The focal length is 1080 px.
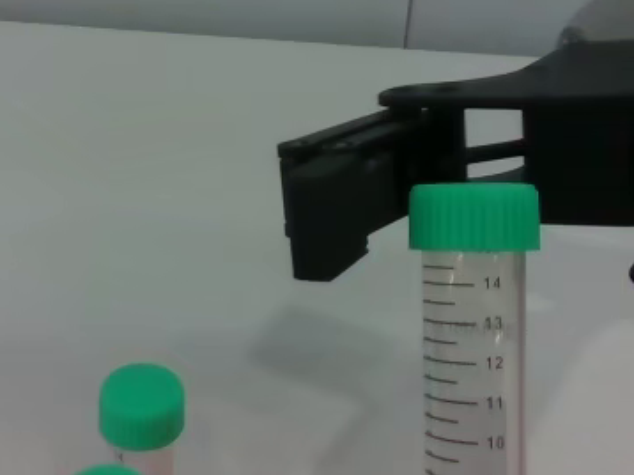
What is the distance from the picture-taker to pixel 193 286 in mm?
496

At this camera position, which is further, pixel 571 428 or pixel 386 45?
pixel 386 45

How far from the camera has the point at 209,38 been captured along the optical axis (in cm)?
74.5

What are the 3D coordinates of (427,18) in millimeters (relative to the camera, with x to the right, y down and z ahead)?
(78, -156, 771)

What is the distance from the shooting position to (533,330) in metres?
0.499

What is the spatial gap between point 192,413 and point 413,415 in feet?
0.290

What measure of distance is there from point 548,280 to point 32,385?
251mm

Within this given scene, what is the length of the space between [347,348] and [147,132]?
0.702 ft

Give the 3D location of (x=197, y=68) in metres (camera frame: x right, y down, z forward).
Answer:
(-0.078, -0.111, 0.700)

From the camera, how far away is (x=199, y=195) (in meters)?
0.565

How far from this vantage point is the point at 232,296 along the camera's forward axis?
49.3 cm

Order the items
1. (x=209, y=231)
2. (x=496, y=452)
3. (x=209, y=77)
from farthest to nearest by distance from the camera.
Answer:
(x=209, y=77) > (x=209, y=231) > (x=496, y=452)

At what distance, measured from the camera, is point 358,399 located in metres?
0.445

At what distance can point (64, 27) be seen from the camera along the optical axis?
736mm

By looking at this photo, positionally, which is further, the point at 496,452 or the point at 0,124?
the point at 0,124

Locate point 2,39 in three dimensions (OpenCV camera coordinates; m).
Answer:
(-0.212, -0.133, 0.708)

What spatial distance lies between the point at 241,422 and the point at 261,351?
4.5 centimetres

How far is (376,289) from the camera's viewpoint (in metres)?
0.510

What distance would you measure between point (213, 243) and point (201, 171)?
0.238ft

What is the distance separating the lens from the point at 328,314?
490 mm

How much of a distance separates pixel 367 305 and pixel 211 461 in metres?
0.125

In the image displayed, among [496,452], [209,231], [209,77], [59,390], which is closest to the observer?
[496,452]

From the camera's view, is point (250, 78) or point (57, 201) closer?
point (57, 201)
